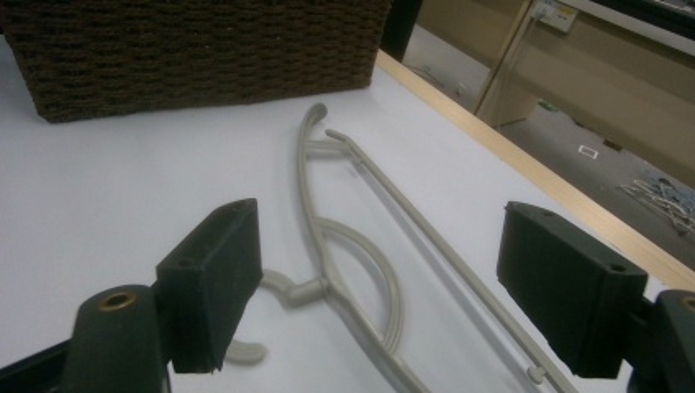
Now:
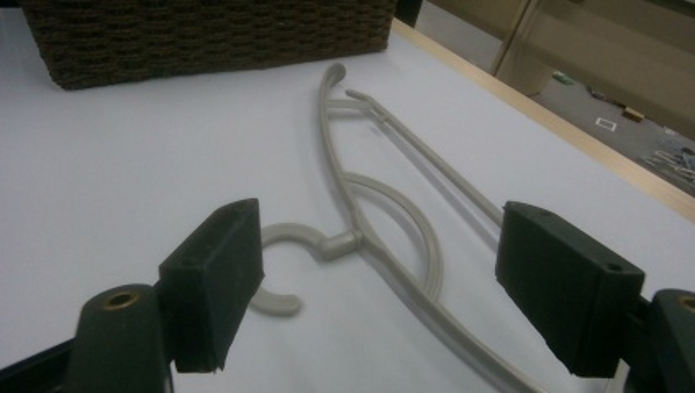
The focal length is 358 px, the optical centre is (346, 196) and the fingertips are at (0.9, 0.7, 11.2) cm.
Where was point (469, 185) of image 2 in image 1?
[437, 233]
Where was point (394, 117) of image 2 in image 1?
[370, 160]
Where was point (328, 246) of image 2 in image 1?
[296, 293]
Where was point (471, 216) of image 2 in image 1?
[438, 265]
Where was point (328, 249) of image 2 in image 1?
[295, 296]
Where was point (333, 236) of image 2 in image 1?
[301, 283]
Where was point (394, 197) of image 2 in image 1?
[362, 243]
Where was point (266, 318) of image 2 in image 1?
[231, 366]
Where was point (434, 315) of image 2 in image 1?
[393, 367]
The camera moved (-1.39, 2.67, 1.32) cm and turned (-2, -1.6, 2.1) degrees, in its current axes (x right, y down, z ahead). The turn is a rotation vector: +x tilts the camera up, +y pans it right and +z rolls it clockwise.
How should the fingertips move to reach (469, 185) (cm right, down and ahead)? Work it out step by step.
Match in image 1: (437, 233)
Lens distortion: small
With the camera's turn undone = (437, 233) rotated by (2, 1.6, -2.1) degrees = (449, 217)
Parallax in y = 217 - 185 = 32 px
Pixels from centre = 217 - 196 = 21 px
Depth = (focal length × move down - pixels from centre × move ahead) / parallax = (358 × 2.67 - 21 × 1.32) / 32 = (955.86 - 27.72) / 32 = 928.14 / 32 = 29.0 cm
Right of the camera = (x - centre x) × depth / focal length = (469 - 346) × 29.0 / 358 = 10.0 cm
Down from the camera = (y - centre y) × depth / focal length = (185 - 196) × 29.0 / 358 = -0.9 cm
Offset = (right, down, depth) - fingertips = (10.0, -0.9, 29.0) - (0.9, 0.7, 11.2) = (9.1, -1.6, 17.8) cm
Is that point where the fingertips would close? no
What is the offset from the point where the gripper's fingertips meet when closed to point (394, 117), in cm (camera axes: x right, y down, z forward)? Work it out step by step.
Match in image 1: (370, 160)
Lens distortion: small
With the camera's turn undone = (370, 160) rotated by (2, 1.6, -2.1) degrees = (379, 146)
Parallax in y = 146 - 117 = 29 px
Pixels from centre = 146 - 196 = -50 px
Depth = (focal length × move down - pixels from centre × move ahead) / parallax = (358 × 2.67 - (-50) × 1.32) / 29 = (955.86 - (-66)) / 29 = 1021.86 / 29 = 35.2 cm
Right of the camera = (x - centre x) × depth / focal length = (394 - 346) × 35.2 / 358 = 4.7 cm
Down from the camera = (y - centre y) × depth / focal length = (117 - 196) × 35.2 / 358 = -7.8 cm
Offset = (right, down, depth) - fingertips = (4.7, -7.8, 35.2) - (0.9, 0.7, 11.2) = (3.8, -8.5, 24.0) cm
Is that point where the fingertips would close? no
